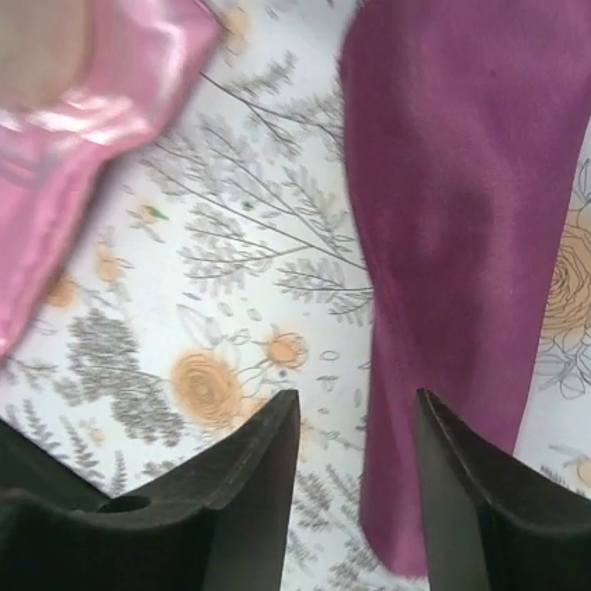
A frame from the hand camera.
how far r the fingers from the purple napkin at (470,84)
1. 9.9cm 2. 25.2cm 3. 15.8cm

1

